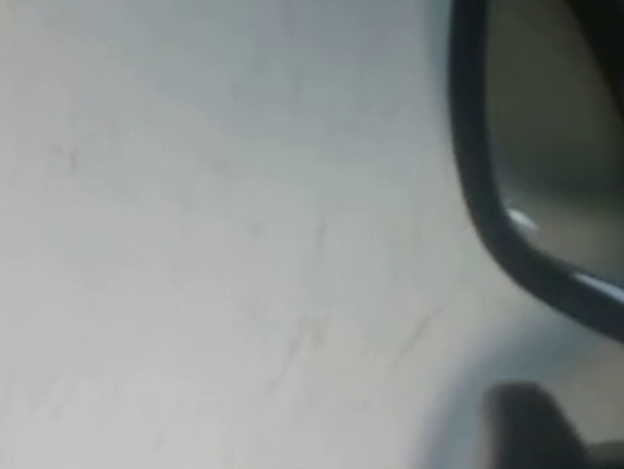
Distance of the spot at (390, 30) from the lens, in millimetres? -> 166 mm
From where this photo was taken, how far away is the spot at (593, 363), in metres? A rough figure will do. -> 0.18 m
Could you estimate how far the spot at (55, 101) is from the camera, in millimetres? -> 163 mm
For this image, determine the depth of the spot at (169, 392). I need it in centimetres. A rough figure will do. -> 17 cm
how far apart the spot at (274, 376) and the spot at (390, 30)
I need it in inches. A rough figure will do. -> 2 in
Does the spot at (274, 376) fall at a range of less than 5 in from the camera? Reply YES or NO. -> NO
